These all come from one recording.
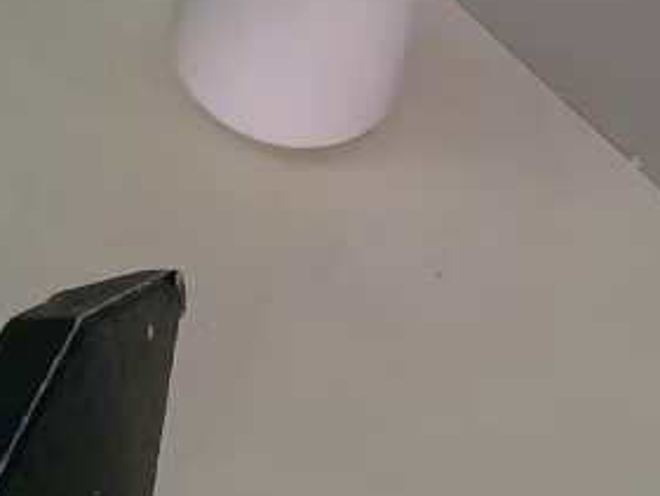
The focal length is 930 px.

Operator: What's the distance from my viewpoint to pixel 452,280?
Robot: about 32.5 centimeters
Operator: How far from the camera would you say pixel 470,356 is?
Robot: about 30.8 centimeters
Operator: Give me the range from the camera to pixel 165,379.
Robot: about 10.0 centimeters
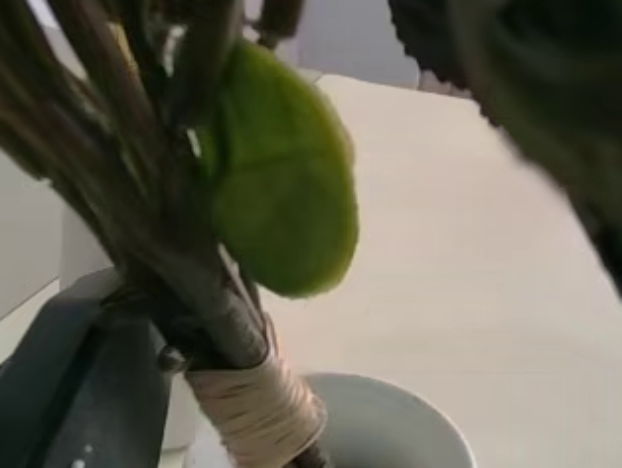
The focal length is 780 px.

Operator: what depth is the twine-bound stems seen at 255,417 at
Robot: about 10.4 centimeters
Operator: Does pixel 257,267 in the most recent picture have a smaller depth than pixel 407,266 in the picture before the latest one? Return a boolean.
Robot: true
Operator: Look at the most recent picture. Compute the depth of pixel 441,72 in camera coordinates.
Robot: about 7.5 centimeters
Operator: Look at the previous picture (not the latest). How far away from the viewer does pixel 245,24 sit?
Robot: about 29.7 centimeters
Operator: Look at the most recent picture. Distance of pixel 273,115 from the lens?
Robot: about 7.1 centimeters
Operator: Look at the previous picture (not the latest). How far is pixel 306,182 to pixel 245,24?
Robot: about 6.3 centimeters
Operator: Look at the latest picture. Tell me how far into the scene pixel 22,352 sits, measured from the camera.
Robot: about 7.3 centimeters
